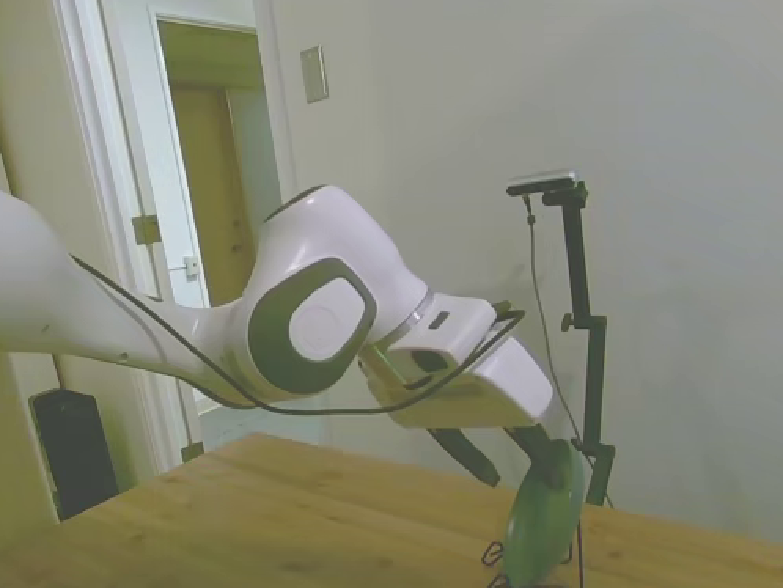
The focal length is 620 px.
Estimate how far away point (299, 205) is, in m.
0.479
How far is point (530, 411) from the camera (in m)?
0.484
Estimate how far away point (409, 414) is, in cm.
62.0
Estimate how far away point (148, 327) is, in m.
0.513
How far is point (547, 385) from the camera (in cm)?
49.4
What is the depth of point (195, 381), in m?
0.543
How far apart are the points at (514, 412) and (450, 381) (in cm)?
6.2
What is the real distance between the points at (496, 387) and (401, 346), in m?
0.081
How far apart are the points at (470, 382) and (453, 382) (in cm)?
2.1
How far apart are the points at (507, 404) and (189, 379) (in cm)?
27.0
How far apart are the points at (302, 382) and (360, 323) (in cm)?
6.3
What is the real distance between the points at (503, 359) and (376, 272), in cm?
12.1
